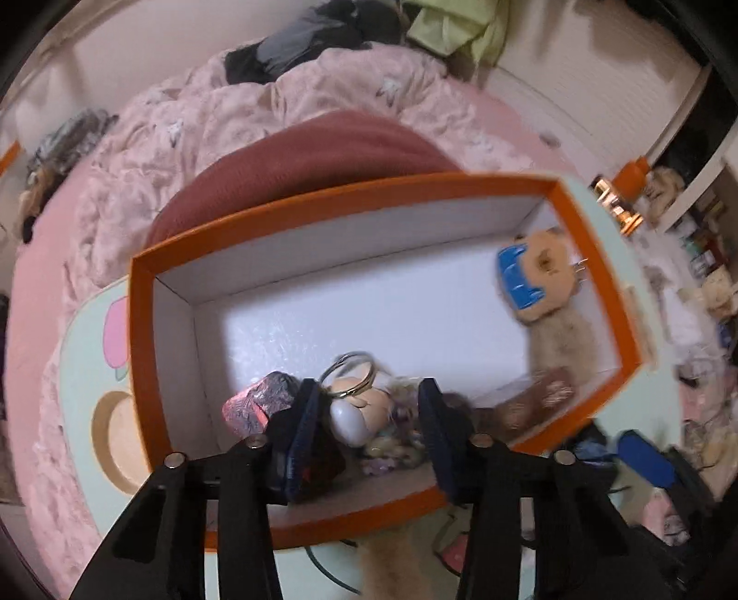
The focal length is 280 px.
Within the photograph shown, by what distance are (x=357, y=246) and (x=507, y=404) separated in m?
0.11

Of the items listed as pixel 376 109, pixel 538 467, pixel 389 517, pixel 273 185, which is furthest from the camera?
pixel 376 109

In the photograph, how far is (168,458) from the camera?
6.0 cm

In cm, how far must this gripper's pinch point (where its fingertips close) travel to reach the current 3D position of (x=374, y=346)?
2.6

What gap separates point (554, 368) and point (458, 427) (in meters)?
0.09

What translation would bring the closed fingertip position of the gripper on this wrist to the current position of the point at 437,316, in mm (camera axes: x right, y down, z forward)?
(40, -33, 28)

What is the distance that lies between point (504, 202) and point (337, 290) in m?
0.11

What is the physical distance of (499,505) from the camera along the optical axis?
0.160 ft

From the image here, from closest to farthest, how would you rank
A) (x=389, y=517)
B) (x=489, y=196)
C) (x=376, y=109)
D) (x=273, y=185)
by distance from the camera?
(x=389, y=517)
(x=489, y=196)
(x=273, y=185)
(x=376, y=109)

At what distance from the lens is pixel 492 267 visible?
17.1 centimetres

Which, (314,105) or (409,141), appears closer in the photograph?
(409,141)

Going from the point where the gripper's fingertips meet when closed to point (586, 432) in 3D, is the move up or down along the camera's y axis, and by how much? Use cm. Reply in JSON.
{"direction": "down", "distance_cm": 4.7}

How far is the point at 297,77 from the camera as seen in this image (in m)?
0.37

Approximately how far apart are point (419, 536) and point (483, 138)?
616 mm

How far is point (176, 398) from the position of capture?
0.335 feet

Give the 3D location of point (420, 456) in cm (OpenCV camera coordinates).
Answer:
(2.4, 6.8, 12.0)

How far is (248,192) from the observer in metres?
0.18

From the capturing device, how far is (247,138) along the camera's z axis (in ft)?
1.22

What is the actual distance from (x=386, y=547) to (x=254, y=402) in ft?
0.36

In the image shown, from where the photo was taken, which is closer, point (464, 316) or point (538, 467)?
point (538, 467)

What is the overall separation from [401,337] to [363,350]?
2.2 cm

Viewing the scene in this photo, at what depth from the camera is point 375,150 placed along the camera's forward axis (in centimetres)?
20.8

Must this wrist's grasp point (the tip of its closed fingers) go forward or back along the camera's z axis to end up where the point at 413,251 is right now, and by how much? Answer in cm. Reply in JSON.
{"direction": "forward", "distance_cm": 3.8}

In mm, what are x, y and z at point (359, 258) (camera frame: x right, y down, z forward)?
(-6, -31, 160)

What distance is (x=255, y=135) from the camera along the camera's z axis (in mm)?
374

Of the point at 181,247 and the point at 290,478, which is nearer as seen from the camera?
the point at 290,478

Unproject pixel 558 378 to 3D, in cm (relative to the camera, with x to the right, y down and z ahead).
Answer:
(10.0, 3.5, 12.3)
